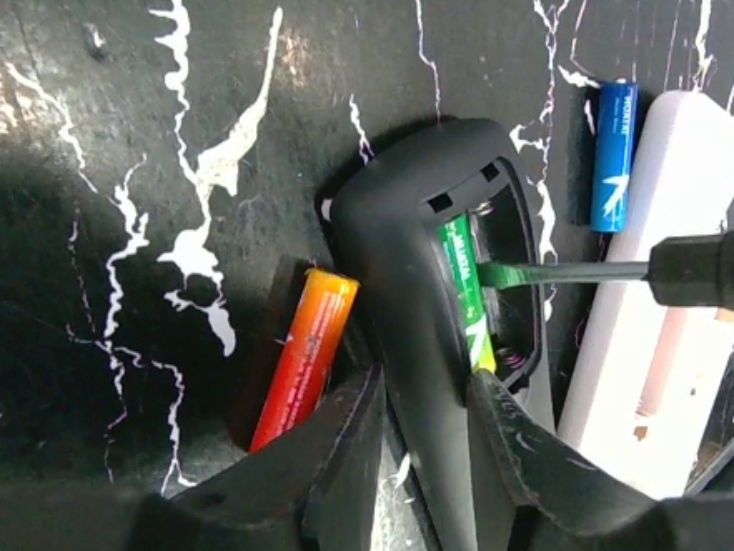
1. If the arm on the image's right takes whichever of the two is further right, which does it take, the white remote located at (601, 377) or the red-orange battery located at (307, 343)?
the white remote
2. Does moving the white remote located at (601, 377) a short way to the right in the image take it farther from the black remote located at (425, 218)?
yes
3. Would the claim 'the red-orange battery located at (307, 343) sits to the left of the black remote located at (425, 218) from the camera's view' be accurate?
yes
4. Suppose the gripper picks items starting from the bottom of the frame and working up. Which of the red-orange battery located at (307, 343) or the black remote located at (425, 218) does it pick second?
the black remote
5. With two side-by-side cameras at this spot, which would have the bigger pixel offset between views: the red-orange battery located at (307, 343) or the white remote located at (601, 377)?
the red-orange battery
